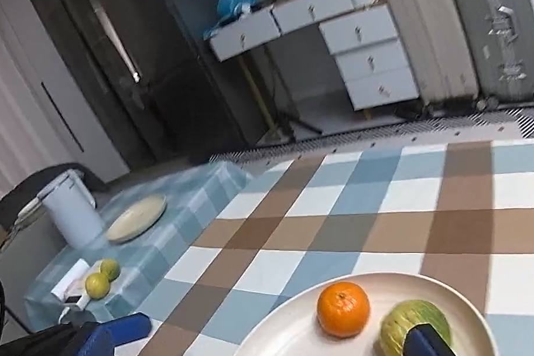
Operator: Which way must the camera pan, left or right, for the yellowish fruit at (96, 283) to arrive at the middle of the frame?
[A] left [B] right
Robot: A
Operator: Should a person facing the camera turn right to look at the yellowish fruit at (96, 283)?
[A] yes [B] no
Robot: A
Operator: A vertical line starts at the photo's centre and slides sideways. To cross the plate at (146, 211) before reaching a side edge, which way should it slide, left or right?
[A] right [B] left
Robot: B
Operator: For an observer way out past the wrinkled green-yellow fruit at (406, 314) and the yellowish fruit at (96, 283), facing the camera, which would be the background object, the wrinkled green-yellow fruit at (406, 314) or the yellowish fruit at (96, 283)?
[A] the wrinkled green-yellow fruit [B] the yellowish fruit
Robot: A
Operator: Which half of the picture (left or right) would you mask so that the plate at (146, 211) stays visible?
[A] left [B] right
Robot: B
